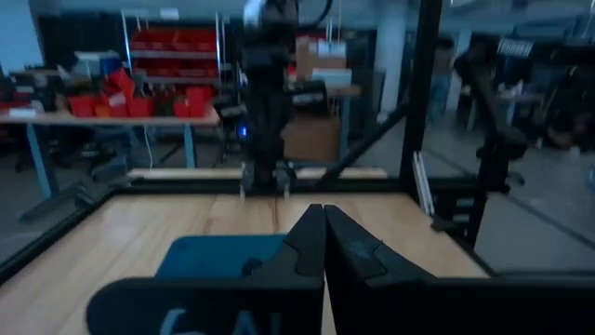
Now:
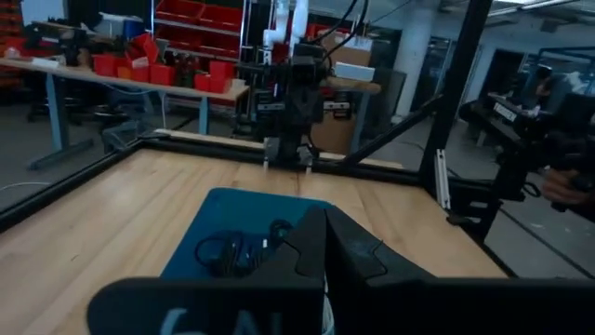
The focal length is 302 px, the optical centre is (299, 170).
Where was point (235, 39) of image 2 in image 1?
[213, 59]
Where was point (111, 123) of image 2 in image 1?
[99, 161]
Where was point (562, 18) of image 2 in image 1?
out of view
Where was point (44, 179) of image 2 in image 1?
[35, 228]
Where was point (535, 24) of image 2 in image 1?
[505, 3]
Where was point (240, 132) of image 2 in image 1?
[230, 151]
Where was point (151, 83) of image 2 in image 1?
[130, 117]
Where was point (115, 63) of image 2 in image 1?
[93, 103]
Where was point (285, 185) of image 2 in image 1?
[263, 214]
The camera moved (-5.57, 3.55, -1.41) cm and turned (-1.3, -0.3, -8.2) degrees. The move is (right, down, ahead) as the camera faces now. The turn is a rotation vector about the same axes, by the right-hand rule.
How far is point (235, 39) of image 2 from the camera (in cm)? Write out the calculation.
Same point in image 1: (213, 59)
Lens distortion: small
With the camera's turn undone = (213, 59) rotated by (1.3, 0.3, 8.2) degrees = (231, 40)
Disparity in x = 231 - 235 = -4 px, too small to triangulate
Estimated depth ≈ 363.2 cm
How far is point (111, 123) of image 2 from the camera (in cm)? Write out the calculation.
Same point in image 1: (99, 161)
Lens distortion: small
With the camera's turn undone = (99, 161) rotated by (1.3, 0.3, 8.2) degrees = (105, 126)
Disparity in x = 105 - 111 = -6 px, too small to triangulate
Estimated depth ≈ 336.1 cm
